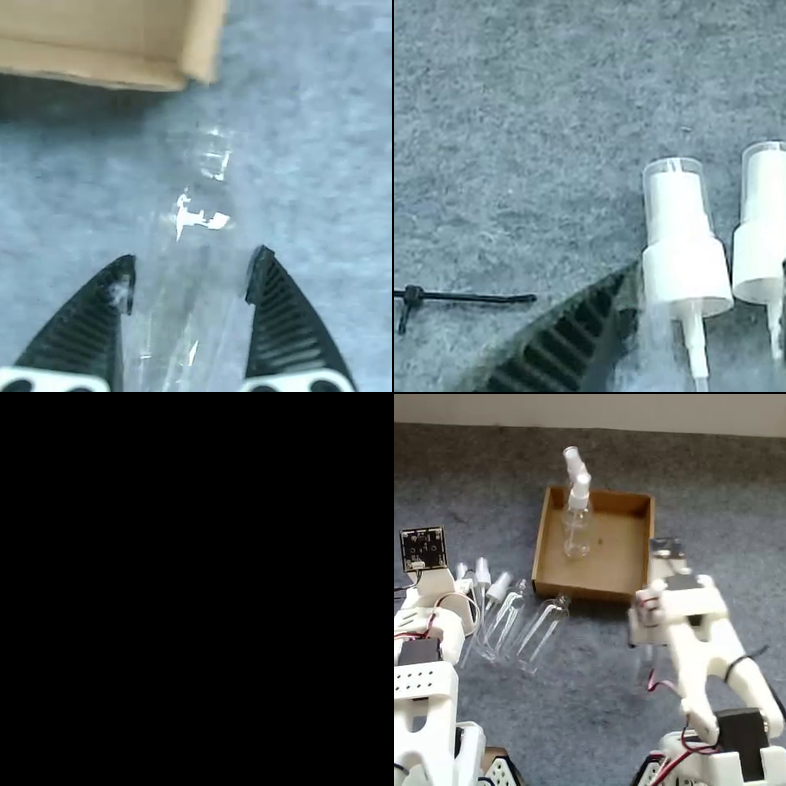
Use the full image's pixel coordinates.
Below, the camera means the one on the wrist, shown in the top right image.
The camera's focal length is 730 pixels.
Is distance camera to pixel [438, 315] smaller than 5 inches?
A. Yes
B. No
B.
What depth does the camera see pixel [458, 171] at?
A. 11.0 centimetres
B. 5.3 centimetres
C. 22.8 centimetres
C.
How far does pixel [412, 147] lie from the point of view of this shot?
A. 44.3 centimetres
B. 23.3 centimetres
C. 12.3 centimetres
B.
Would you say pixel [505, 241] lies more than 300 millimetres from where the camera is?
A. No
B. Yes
A.
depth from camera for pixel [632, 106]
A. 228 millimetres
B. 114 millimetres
A.
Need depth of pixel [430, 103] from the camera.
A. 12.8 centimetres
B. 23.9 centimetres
B.
